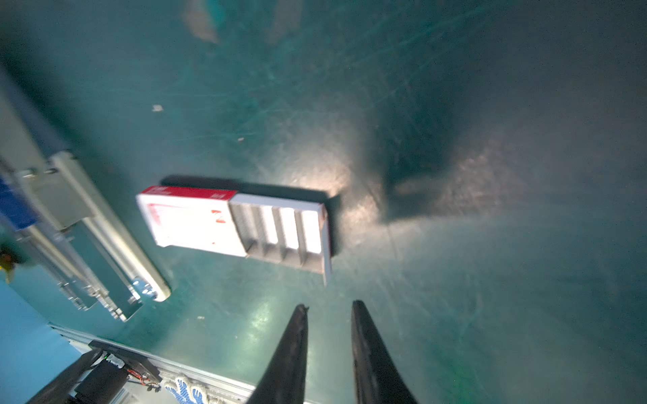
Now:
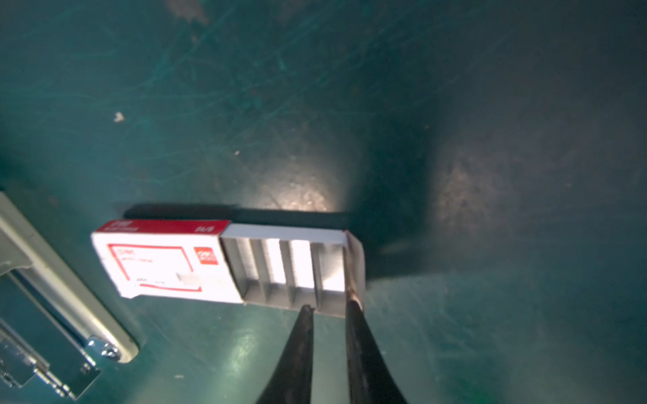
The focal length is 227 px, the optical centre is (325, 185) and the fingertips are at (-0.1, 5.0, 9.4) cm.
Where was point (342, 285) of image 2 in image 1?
[320, 247]
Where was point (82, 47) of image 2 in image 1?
[133, 57]
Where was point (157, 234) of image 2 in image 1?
[184, 198]
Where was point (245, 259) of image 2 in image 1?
[248, 222]
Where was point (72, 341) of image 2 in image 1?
[122, 279]
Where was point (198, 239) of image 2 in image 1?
[213, 204]
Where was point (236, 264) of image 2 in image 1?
[241, 226]
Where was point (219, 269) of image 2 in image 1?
[229, 227]
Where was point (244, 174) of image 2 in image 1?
[246, 156]
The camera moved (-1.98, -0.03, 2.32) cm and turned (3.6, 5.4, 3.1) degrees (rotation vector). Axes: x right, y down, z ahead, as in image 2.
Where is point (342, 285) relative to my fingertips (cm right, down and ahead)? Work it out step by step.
Same point in image 1: (320, 247)
Lens distortion: small
Without the rotation = (320, 247) rotated by (-3.6, -5.4, -3.1) degrees = (302, 264)
Disparity in x = 302 - 342 = -40 px
Pixels from centre = 302 - 325 = -23 px
Depth = (focal length * move right - pixels from centre * move ahead) / disparity = (227 * (-1.98) - (-23) * 2.32) / (-40) = (-449.46 - (-53.36)) / (-40) = -396.1 / (-40) = 9.9 cm
Right of the camera ~ 0.8 cm
Down from the camera ~ 4.1 cm
From the fingertips = (right, down, depth) - fingertips = (0.8, 4.1, 9.9) - (-0.1, 5.0, 9.4) = (0.9, -0.9, 0.5) cm
Between the fingers? maybe
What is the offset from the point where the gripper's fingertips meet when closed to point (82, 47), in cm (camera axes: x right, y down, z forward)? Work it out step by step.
Same point in image 1: (133, 57)
Lens distortion: small
Without the rotation = (133, 57) rotated by (-3.6, -5.4, -3.1) degrees = (94, 76)
Disparity in y = 76 - 47 = 29 px
Pixels from centre = 76 - 185 = -109 px
Depth = (focal length * move down - pixels from centre * move ahead) / disparity = (227 * (-0.03) - (-109) * 2.32) / 29 = (-6.81 - (-252.88)) / 29 = 246.07 / 29 = 8.5 cm
Right of the camera ~ -9.2 cm
Down from the camera ~ -4.8 cm
From the fingertips = (right, down, depth) - fingertips = (-9.2, -4.8, 8.5) - (-0.1, 5.0, 9.4) = (-9.1, -9.8, -0.9) cm
Between the fingers? no
